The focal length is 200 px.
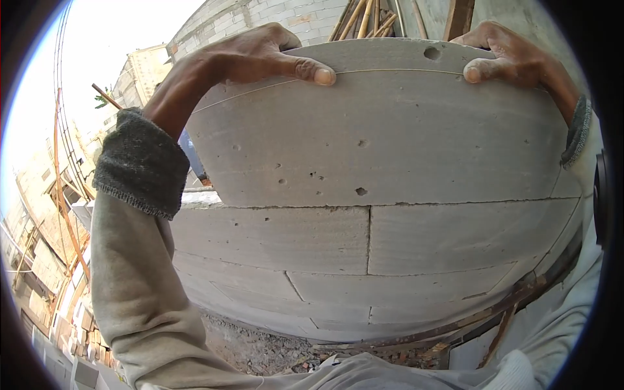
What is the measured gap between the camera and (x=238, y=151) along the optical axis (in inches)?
9.48

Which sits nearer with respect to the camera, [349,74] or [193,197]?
[349,74]

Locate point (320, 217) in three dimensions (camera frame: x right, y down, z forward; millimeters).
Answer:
(22, 24, 293)

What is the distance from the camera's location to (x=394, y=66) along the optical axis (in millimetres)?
140

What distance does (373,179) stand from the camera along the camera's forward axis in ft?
0.747

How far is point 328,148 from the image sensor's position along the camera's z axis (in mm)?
214

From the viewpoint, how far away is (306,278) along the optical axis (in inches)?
17.47

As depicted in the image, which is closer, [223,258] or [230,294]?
[223,258]

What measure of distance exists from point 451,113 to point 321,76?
0.138m

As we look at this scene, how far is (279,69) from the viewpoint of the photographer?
148mm

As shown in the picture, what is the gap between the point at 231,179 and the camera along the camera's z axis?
27.6cm

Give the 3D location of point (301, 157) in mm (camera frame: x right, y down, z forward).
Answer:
(-5, -50, 229)

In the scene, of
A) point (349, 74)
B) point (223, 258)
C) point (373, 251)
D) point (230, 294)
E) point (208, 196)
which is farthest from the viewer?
point (230, 294)

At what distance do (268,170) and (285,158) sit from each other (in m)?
0.032

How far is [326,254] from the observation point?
359mm

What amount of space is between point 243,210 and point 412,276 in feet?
1.187

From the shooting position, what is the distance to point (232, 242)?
0.409m

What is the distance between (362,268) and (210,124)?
14.23 inches

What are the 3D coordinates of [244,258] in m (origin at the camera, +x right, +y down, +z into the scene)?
(-0.144, 0.138, 0.446)

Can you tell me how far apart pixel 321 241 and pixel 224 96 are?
0.265m

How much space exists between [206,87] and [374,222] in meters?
0.273

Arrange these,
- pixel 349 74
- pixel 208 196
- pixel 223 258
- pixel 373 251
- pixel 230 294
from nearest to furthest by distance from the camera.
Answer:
pixel 349 74 < pixel 373 251 < pixel 208 196 < pixel 223 258 < pixel 230 294

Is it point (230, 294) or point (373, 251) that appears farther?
point (230, 294)
